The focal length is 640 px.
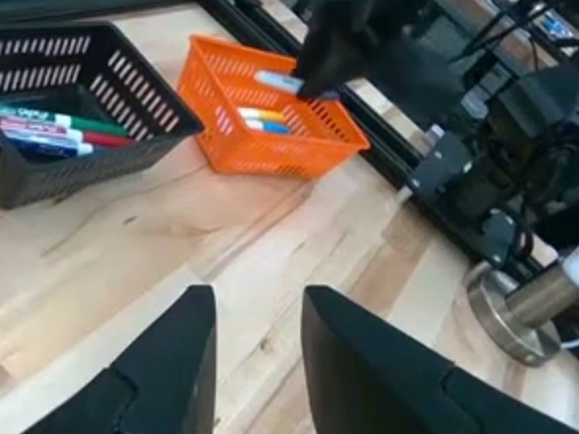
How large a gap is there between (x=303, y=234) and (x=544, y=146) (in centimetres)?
24.3

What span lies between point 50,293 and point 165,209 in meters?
0.12

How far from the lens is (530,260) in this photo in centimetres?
69.3

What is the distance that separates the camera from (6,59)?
38.7 cm

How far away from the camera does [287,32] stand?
75.0 cm

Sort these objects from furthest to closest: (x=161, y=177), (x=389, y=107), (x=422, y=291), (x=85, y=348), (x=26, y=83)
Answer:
(x=389, y=107)
(x=422, y=291)
(x=161, y=177)
(x=26, y=83)
(x=85, y=348)

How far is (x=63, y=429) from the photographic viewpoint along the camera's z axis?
5.9 centimetres

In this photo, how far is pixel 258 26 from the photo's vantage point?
71.9 centimetres

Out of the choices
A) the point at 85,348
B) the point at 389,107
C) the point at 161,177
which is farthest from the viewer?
the point at 389,107

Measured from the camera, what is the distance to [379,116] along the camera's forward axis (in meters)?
0.74

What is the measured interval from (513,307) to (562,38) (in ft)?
5.29

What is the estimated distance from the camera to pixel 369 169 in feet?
2.22

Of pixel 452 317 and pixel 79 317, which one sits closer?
pixel 79 317

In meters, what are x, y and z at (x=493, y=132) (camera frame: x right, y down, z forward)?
(0.192, -0.081, 0.635)

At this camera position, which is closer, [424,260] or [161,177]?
[161,177]

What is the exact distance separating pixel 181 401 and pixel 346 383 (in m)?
0.03

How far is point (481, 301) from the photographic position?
1.997 feet

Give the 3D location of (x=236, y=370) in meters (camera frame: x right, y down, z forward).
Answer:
(-0.033, 0.092, 0.383)

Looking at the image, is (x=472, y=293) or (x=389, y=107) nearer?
(x=472, y=293)

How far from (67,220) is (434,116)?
0.25 meters

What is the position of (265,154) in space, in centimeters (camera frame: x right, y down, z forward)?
(-2.0, -5.0, 50.6)

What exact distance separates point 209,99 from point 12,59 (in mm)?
154

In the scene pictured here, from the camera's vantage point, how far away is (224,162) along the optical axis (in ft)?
1.62
